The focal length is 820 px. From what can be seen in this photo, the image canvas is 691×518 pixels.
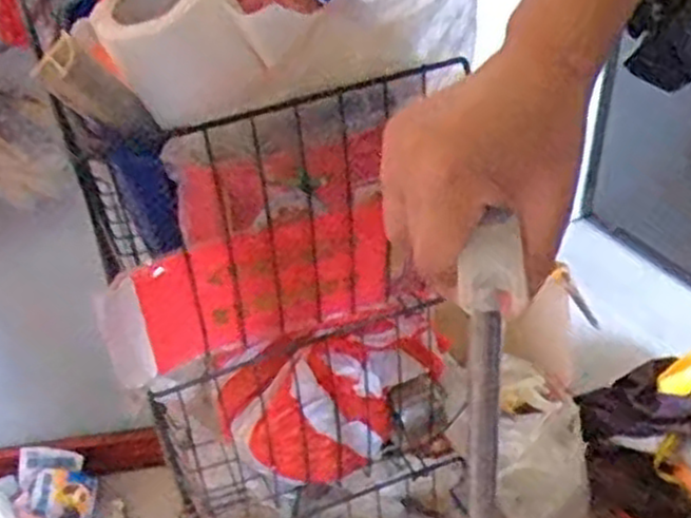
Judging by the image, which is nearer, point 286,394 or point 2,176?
point 286,394

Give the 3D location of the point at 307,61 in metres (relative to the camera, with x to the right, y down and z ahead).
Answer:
(-0.023, -0.118, 0.514)

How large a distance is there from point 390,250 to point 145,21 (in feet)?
0.74

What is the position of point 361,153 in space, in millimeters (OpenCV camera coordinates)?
(10, -68, 548)

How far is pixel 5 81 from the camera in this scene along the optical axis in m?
1.03

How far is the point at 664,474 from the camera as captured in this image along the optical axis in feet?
3.92

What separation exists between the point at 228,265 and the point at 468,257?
23.4cm

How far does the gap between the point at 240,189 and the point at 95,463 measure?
94.9 centimetres

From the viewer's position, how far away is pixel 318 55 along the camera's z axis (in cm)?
51.5

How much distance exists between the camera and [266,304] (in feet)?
1.96

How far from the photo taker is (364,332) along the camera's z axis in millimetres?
654

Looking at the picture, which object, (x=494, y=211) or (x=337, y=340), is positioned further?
(x=337, y=340)

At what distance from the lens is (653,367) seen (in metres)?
1.28

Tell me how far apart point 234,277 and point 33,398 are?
134.8 centimetres

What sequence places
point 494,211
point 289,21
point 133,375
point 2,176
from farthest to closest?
point 2,176 > point 133,375 > point 289,21 > point 494,211

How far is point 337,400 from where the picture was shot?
65.6 cm

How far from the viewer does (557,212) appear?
377mm

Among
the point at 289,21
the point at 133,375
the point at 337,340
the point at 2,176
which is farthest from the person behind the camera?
the point at 2,176

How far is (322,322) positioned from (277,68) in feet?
0.67

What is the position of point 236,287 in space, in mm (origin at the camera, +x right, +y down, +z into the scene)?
(-76, 21, 576)

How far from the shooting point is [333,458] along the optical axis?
2.262 feet

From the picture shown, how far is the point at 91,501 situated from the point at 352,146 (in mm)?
950
